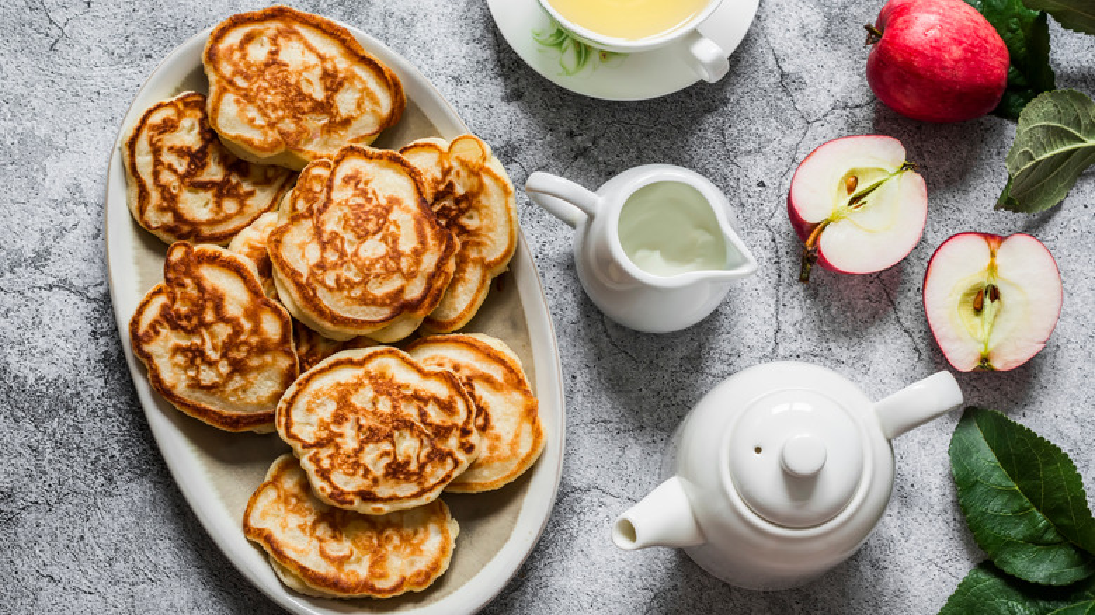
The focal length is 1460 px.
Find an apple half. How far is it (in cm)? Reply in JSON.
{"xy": [857, 205], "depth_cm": 76.9}
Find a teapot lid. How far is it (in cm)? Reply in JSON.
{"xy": [796, 457], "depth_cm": 62.4}
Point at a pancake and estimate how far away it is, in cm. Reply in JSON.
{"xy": [344, 541], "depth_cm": 72.7}
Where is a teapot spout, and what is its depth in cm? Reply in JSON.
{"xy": [659, 520], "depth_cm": 67.0}
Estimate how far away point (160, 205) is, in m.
0.724
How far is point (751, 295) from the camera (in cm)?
79.5
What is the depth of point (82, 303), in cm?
77.4
